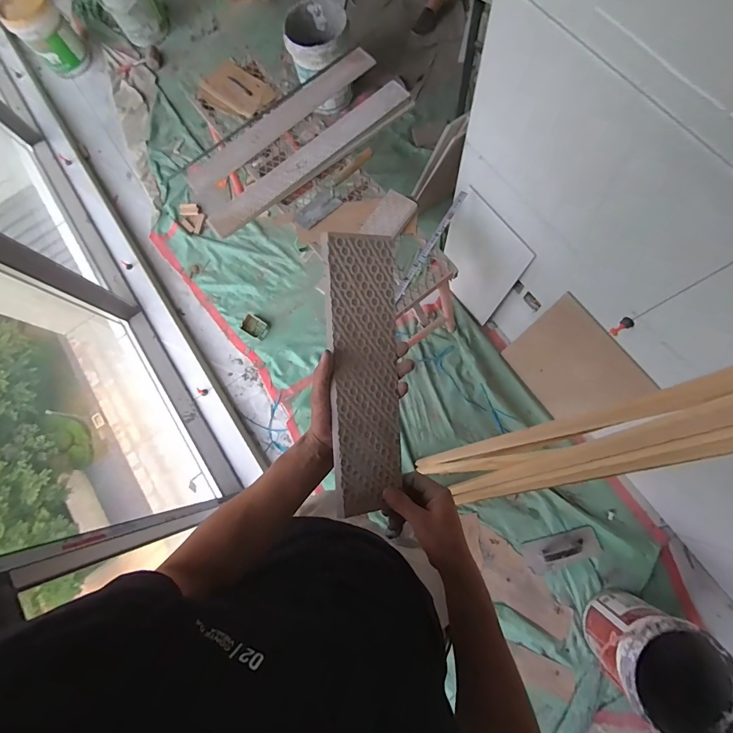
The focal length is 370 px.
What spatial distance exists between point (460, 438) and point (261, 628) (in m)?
1.262

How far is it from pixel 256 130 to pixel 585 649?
2.328m

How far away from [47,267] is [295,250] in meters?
1.024

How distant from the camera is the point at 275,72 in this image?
6.862 ft

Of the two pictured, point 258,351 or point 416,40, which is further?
point 416,40

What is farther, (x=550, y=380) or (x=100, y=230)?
(x=100, y=230)

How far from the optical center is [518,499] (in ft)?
5.202

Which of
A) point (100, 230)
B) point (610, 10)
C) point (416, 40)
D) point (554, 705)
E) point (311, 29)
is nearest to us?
point (610, 10)

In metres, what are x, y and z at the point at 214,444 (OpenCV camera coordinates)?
(-0.672, 0.346, 1.646)

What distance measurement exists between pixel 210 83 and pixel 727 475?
2668 millimetres

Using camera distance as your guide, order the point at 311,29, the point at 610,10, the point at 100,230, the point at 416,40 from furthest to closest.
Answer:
the point at 416,40 > the point at 100,230 > the point at 311,29 > the point at 610,10

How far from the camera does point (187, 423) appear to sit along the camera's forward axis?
163.2cm

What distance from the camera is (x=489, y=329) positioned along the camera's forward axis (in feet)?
5.625

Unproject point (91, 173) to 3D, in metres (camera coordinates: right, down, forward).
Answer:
(-1.636, -1.146, 2.208)

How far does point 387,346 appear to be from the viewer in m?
0.543

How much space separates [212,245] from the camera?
1.979 m

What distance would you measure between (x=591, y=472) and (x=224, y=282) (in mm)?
1839

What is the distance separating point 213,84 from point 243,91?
0.407 feet

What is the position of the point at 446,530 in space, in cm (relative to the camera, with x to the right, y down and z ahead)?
(11.5, 23.5, 53.0)

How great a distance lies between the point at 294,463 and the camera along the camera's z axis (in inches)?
20.57

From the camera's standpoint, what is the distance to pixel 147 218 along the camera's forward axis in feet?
6.822

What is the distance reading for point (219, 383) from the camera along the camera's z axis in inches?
69.12

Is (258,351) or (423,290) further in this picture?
(258,351)
